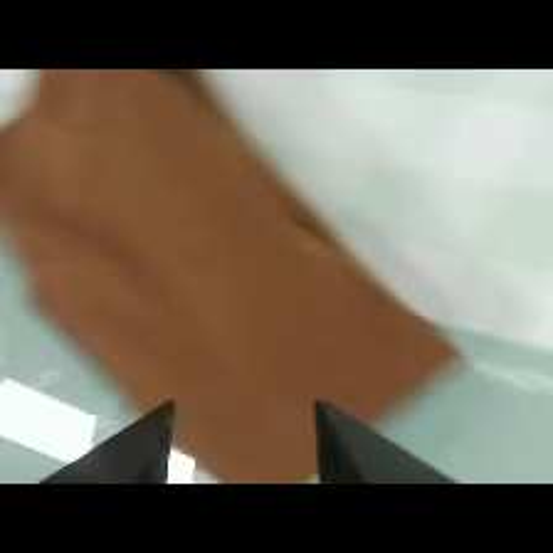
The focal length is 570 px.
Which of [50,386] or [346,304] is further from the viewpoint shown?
[50,386]

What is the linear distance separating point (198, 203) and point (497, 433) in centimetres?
22.2

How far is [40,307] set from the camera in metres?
0.449

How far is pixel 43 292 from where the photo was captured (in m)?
0.443

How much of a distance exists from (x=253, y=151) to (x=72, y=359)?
0.722 ft

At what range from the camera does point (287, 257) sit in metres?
0.345

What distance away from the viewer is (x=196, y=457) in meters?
0.401

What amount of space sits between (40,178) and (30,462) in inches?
9.63

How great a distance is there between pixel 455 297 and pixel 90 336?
0.860 feet

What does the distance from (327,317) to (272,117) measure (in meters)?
0.123

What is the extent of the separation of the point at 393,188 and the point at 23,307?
0.307 metres

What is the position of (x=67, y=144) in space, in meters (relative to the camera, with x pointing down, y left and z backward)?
(-0.118, 0.124, -0.409)

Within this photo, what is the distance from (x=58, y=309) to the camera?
43.9cm

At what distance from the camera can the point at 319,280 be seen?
0.338m

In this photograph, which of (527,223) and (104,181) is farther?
(104,181)

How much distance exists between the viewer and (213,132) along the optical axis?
351 millimetres

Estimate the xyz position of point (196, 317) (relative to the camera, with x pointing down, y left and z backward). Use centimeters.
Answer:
(0.7, 3.0, -38.4)

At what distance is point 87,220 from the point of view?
41.2 cm

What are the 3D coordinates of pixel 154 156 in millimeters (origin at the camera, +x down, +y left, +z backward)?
(-100, 57, -376)

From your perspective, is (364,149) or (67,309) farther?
(67,309)

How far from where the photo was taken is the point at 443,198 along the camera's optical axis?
11.75 inches
